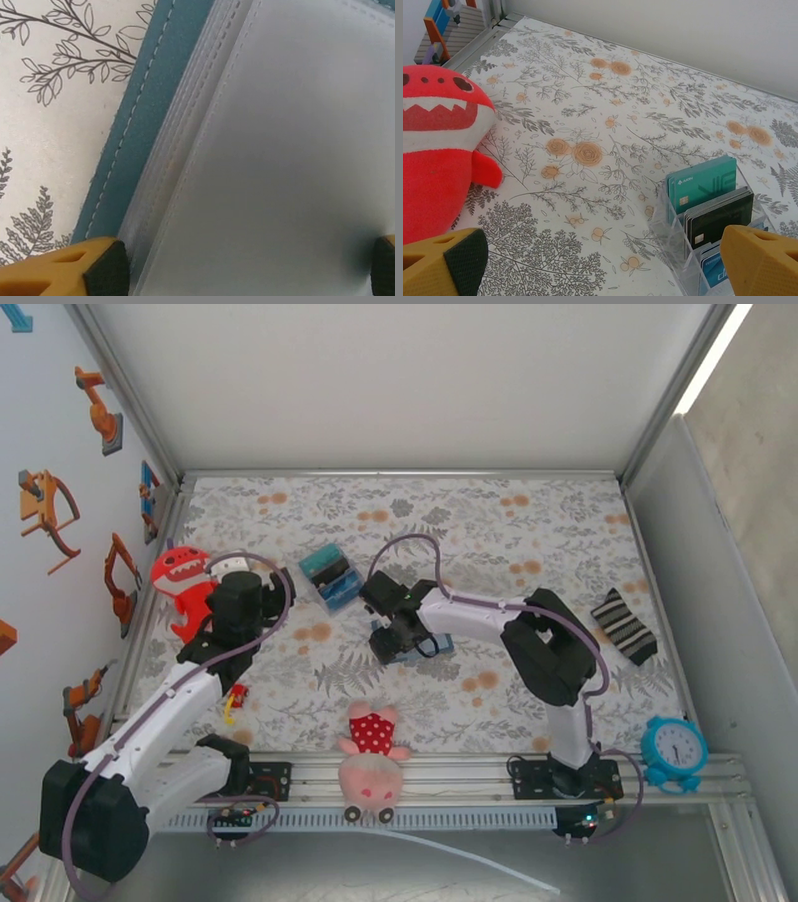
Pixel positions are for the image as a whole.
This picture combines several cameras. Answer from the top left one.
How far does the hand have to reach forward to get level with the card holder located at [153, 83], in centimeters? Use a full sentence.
The along-axis distance from the fingertips to the card holder located at [153, 83] works out to 1.6 cm.
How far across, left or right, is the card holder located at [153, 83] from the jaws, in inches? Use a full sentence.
Taken left-right from the claw, the card holder located at [153, 83] is located 0.9 in to the left.
